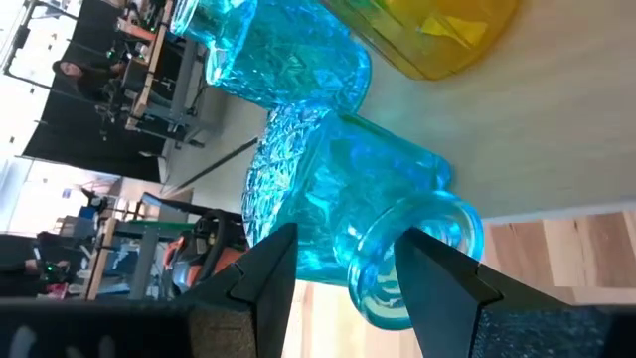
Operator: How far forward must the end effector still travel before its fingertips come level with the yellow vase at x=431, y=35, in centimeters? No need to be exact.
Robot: 4 cm
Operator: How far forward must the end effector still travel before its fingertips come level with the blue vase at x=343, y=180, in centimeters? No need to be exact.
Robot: 1 cm
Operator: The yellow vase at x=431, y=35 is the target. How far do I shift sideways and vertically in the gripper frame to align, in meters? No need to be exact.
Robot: 0.03 m to the right, 0.07 m up
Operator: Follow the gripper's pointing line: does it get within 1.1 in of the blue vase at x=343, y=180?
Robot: yes
